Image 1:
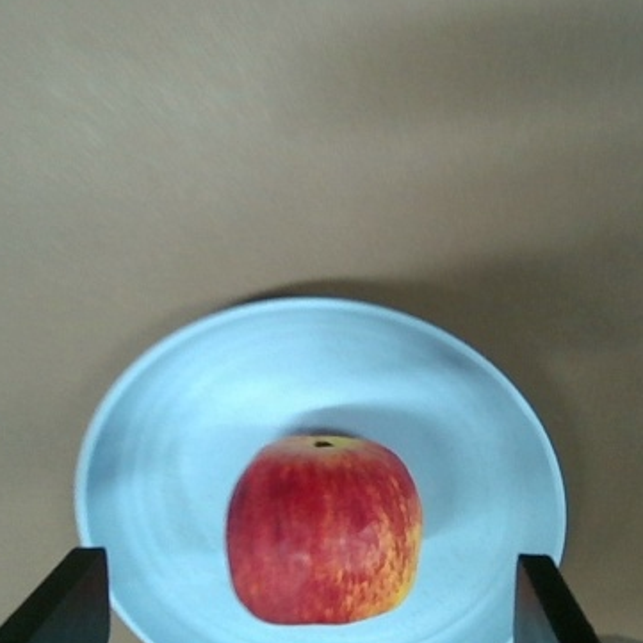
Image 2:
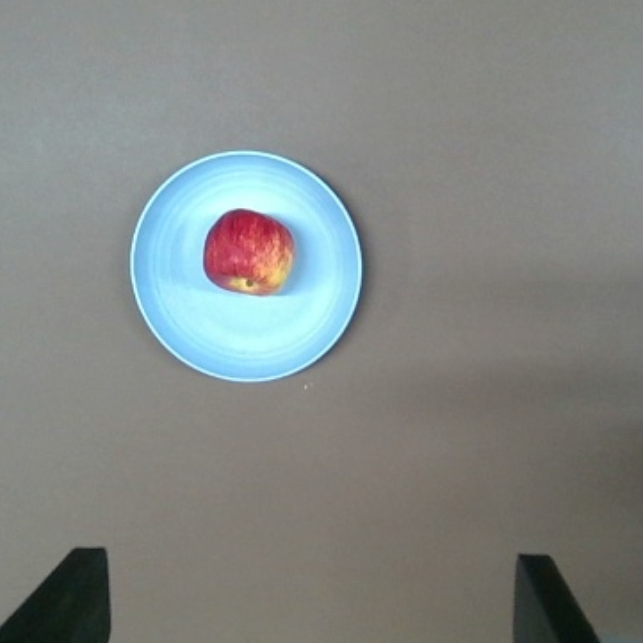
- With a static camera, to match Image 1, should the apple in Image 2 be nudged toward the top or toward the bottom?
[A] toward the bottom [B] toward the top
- A
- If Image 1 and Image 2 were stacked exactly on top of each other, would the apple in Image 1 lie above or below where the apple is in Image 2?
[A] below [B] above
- A
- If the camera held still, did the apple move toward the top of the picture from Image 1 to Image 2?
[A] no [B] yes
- B
